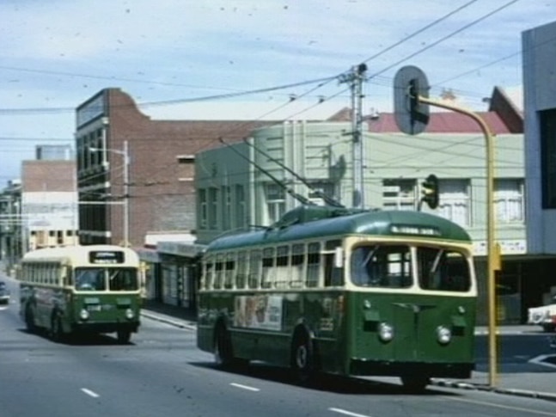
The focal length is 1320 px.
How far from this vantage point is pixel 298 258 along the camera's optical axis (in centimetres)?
2482

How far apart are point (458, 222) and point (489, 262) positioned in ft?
82.9

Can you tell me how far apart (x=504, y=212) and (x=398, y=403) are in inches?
1185

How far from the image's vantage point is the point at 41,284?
45.7 metres

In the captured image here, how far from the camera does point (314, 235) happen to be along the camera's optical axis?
2393 centimetres

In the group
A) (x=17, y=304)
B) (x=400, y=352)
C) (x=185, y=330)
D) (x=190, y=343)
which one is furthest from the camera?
(x=17, y=304)

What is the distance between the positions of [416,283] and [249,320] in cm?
631

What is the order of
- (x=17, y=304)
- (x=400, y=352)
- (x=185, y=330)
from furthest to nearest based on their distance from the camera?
(x=17, y=304), (x=185, y=330), (x=400, y=352)

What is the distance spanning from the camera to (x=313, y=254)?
2390cm

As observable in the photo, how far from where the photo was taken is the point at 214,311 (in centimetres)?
3079

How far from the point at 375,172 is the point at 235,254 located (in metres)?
20.4

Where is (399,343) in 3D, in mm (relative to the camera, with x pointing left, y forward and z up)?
(-2030, 22080, -2260)

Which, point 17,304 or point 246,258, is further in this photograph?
point 17,304

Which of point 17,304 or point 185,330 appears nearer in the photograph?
point 185,330

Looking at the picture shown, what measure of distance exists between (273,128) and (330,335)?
28.5m

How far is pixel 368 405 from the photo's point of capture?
20.4 m

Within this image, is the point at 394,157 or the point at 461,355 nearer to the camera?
the point at 461,355

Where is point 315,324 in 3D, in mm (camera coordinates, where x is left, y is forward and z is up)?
(-675, 23506, -2070)

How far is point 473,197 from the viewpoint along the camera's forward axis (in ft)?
163

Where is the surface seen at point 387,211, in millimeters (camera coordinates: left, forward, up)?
(-1921, 23016, -45)

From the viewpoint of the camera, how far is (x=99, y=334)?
45451mm

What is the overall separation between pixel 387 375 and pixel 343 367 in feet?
2.62

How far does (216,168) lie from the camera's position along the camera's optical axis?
5792 centimetres
